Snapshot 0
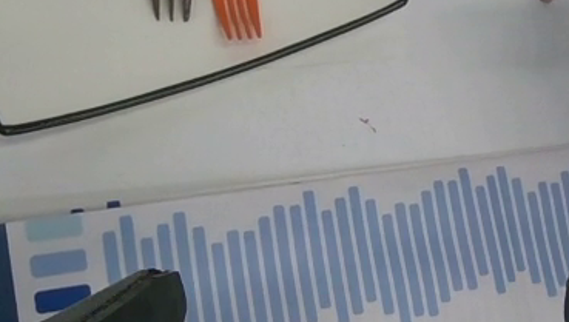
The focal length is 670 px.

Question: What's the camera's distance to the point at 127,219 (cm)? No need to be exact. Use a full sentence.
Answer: From where the picture was taken, the point at 127,219 is about 34 cm away.

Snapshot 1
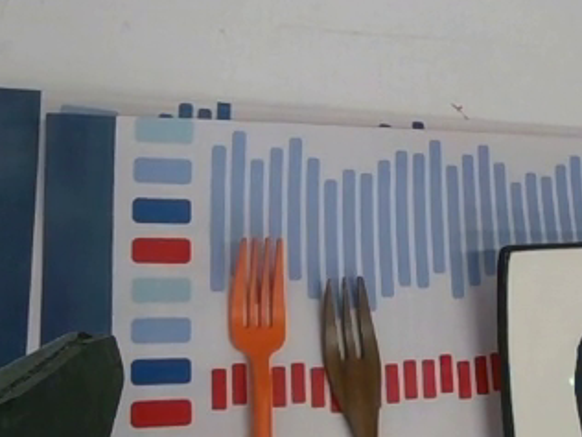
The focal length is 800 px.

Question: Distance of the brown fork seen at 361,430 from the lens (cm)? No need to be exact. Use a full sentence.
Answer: The z-distance from the camera to the brown fork seen at 361,430 is 32 cm.

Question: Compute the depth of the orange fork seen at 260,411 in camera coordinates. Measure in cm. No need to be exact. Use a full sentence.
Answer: The orange fork seen at 260,411 sits 32 cm from the camera.

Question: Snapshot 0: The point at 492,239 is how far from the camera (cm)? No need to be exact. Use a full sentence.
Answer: Looking through the camera, the point at 492,239 is about 37 cm away.

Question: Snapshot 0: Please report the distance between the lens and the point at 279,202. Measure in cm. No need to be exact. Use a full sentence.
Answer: By my estimate, the point at 279,202 is 36 cm from the camera.

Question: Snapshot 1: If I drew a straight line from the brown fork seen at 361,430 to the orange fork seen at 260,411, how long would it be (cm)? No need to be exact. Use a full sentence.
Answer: The straight-line distance between the brown fork seen at 361,430 and the orange fork seen at 260,411 is 4 cm.

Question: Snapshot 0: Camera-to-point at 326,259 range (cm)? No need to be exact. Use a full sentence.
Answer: The point at 326,259 has a depth from the camera of 36 cm.

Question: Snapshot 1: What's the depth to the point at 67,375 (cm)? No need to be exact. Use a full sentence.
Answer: Measured from the camera, the point at 67,375 is 13 cm away.

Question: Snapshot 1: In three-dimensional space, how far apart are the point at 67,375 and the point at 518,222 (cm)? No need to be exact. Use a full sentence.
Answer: distance from the point at 67,375 to the point at 518,222 is roughly 28 cm

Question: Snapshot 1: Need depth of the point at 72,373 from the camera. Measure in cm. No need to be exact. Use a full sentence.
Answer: The distance from the camera to the point at 72,373 comes out to 13 cm.

